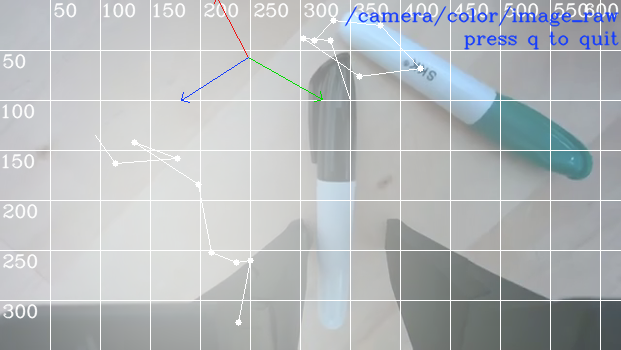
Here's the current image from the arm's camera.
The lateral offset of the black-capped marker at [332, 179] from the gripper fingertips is 0.4 centimeters to the left.
